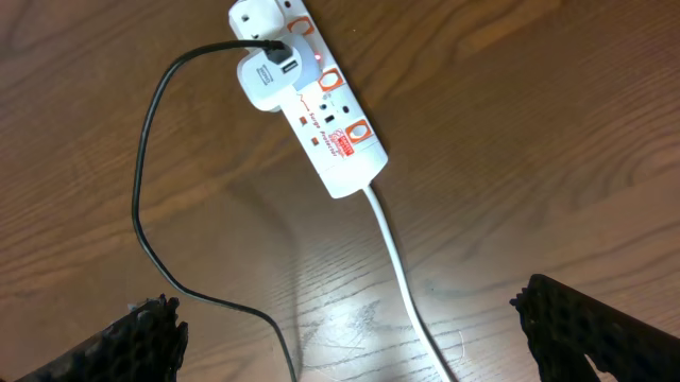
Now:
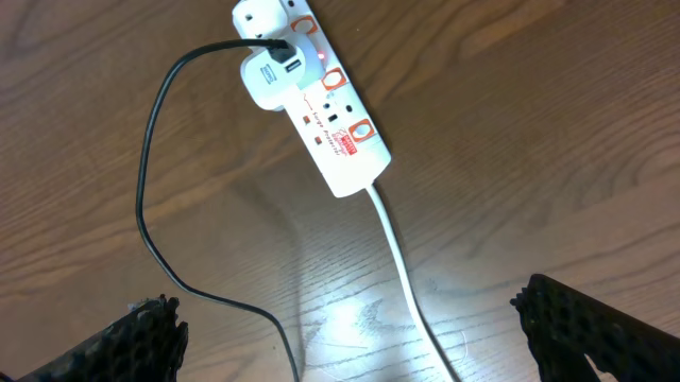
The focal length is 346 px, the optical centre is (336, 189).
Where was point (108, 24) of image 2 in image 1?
[104, 25]
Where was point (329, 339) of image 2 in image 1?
[327, 340]
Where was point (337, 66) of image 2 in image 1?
[334, 67]
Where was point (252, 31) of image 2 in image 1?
[248, 32]
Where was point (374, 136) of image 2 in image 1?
[371, 137]
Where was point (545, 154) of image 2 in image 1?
[542, 154]
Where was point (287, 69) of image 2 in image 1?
[284, 70]
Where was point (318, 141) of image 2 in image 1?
[315, 142]
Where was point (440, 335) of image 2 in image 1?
[437, 336]
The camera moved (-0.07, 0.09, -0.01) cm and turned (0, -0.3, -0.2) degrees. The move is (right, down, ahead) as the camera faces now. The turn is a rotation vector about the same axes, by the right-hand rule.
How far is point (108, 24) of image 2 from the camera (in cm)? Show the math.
In image 1: (104, 25)
Lens distortion: small
With the camera's turn undone = (104, 25) rotated by (0, 0.3, 0.2) degrees = (107, 25)
Disparity in x = 107 - 108 = -1 px, too small to triangulate
Depth by eye ~ 35.6 cm
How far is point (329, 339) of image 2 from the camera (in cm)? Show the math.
In image 1: (327, 340)
Lens distortion: small
With the camera's turn undone = (327, 340) rotated by (0, 0.3, 0.2) degrees = (328, 340)
Disparity in x = 328 - 329 = -1 px, too small to triangulate
Depth by eye ~ 37.8 cm
